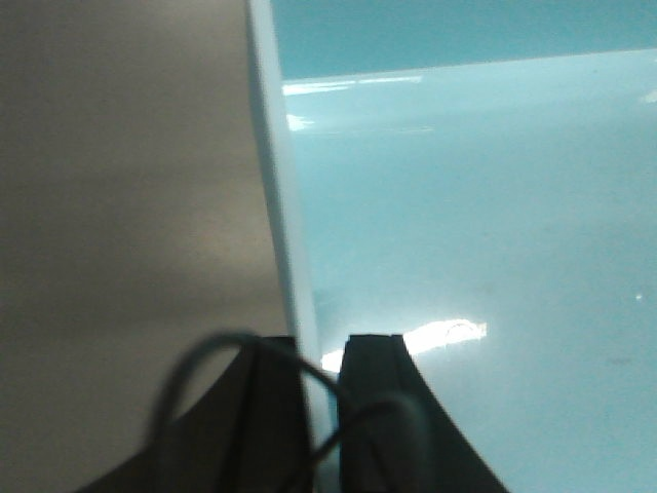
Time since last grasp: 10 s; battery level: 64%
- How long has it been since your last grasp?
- It has been 10 seconds since my last grasp.
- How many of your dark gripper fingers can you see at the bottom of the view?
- Two fingers
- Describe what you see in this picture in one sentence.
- A dark gripper with a blurry, looping cable in front of it is at the rim of a shiny light-blue container, with a plain brownish-grey surface to the left.
- Between pixel (452, 113) and the pale sky-blue bin located at (462, 204), how far is it, in cm? Return JSON.
- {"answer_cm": 3.8}
- I'm checking: pixel (640, 229) further than 34 cm from the camera? Return JSON.
- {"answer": false}
- distance from pixel (620, 70) to pixel (640, 229), in cm? Return JSON.
- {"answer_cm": 7.0}
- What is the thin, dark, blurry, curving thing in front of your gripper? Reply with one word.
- Cable
